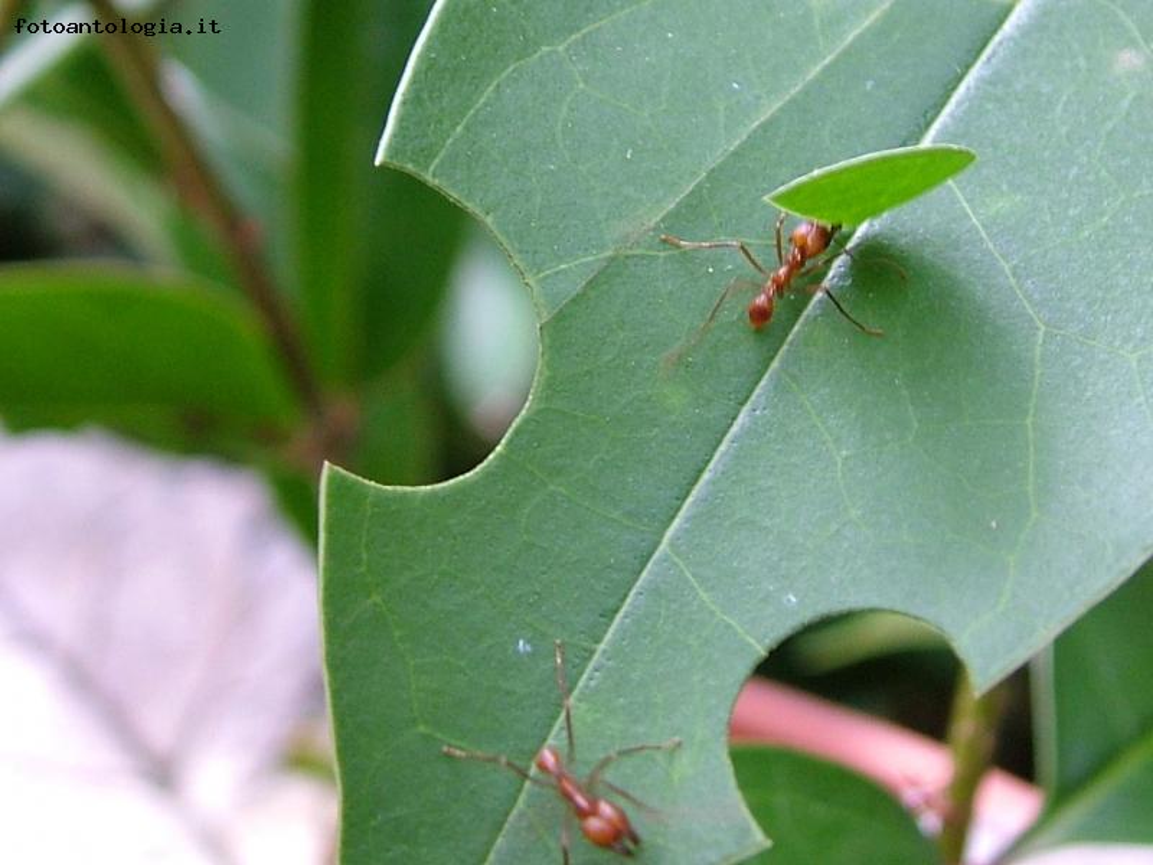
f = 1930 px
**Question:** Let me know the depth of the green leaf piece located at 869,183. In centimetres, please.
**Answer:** approximately 9.6 centimeters

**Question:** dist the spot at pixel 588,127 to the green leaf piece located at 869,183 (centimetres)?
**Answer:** approximately 1.6 centimeters

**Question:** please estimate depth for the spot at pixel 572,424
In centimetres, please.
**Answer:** approximately 10.1 centimeters

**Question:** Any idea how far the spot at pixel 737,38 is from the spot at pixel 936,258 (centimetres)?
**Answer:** approximately 1.6 centimeters

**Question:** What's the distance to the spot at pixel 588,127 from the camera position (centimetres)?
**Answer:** approximately 10.2 centimeters

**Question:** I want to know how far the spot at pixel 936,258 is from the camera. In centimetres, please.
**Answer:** approximately 10.3 centimeters

